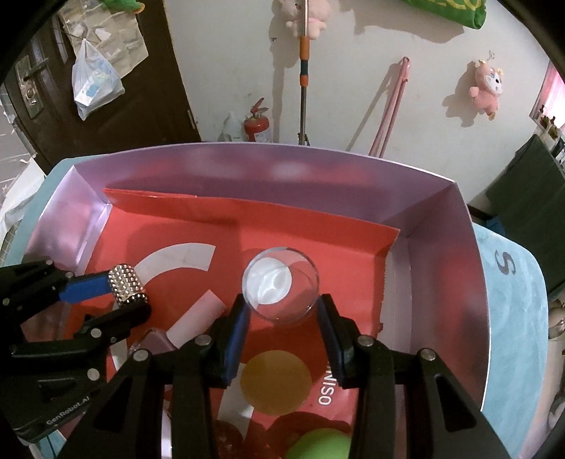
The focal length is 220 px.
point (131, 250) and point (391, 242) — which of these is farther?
point (131, 250)

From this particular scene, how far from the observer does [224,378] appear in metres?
0.064

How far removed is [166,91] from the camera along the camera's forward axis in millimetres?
769

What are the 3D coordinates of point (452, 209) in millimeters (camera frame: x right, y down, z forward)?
(95, -20, 93)

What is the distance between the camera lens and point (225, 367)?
6.8cm

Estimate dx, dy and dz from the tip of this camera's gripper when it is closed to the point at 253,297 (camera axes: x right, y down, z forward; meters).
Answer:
(-0.020, -0.003, 0.006)

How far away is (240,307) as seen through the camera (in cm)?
10.3

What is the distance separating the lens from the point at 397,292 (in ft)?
0.429

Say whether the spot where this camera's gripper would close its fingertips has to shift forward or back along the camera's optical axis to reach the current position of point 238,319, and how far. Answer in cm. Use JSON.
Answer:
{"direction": "back", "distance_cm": 3.4}

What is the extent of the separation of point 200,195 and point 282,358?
0.121 m

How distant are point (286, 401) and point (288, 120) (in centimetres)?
112.4

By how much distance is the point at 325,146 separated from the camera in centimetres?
104.2

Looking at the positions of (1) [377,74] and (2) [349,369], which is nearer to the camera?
(2) [349,369]

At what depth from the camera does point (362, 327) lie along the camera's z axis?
0.122 metres

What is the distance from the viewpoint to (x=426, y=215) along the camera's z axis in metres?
0.117

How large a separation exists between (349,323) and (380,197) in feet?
0.246

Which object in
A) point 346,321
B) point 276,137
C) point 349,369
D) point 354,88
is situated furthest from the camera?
point 276,137

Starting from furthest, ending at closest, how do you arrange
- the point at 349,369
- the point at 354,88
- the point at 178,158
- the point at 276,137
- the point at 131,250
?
the point at 276,137, the point at 354,88, the point at 131,250, the point at 178,158, the point at 349,369

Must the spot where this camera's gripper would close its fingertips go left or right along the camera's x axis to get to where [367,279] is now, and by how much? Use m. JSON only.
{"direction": "right", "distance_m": 0.055}

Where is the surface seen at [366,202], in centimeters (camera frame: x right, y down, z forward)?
(5.1, -2.6, 12.3)

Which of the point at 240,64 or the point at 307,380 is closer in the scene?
the point at 307,380

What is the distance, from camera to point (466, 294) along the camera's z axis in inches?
2.94

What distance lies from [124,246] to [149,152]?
0.090 metres

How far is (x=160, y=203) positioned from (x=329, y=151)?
0.132 metres

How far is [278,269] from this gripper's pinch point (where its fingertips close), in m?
0.024

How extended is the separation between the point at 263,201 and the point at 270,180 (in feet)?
0.047

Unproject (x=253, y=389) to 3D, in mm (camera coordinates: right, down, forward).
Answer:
(-16, 77, 96)
